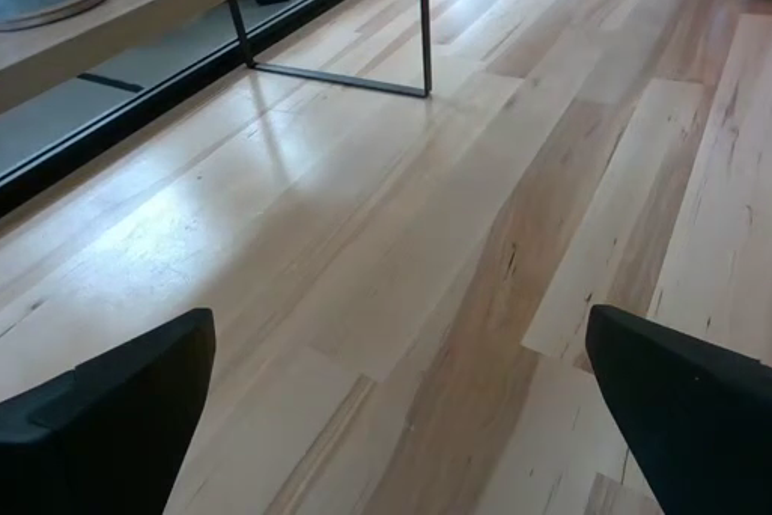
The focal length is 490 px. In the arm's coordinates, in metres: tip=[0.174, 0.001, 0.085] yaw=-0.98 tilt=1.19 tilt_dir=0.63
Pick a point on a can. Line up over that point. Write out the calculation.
Can: pixel (11, 0)
Going straight down, the gripper lands at: (417, 507)
Gap right in the image ≈ -0.126 m
Gap up in the image ≈ 0.117 m
Image right, in the arm's axes = (cos(yaw), sin(yaw)) = (cos(-0.98), sin(-0.98)) = (0.557, -0.830)
Image up, in the arm's axes = (-sin(yaw), cos(yaw)) = (0.830, 0.557)
Move = gap right × image right + gap up × image up = -0.126 × (0.557, -0.830) + 0.117 × (0.830, 0.557) = (0.027, 0.170) m
Target = tip + move = (0.174, 0.001) + (0.027, 0.170) = (0.201, 0.171) m
Length of the move = √(0.027² + 0.170²) = 0.172 m
Lined up before moving (within 0.02 m)? 0.172 ≥ 0.02, so no
